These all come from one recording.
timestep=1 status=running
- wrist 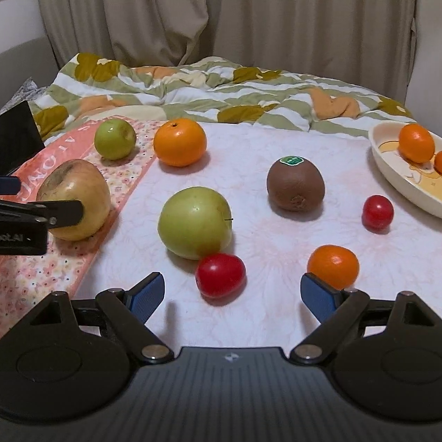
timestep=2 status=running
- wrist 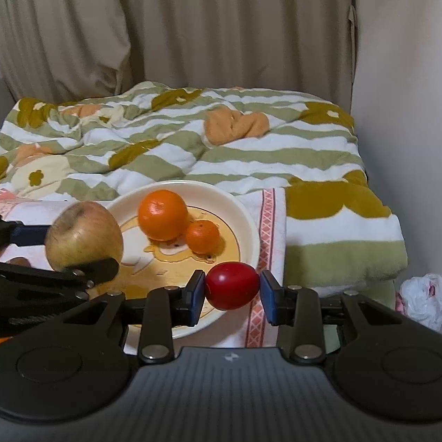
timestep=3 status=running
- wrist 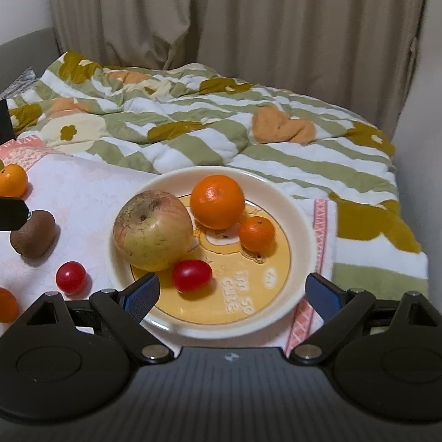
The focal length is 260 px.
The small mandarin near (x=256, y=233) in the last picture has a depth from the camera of 249 millimetres.
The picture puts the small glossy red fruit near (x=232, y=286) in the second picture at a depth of 131 millimetres.
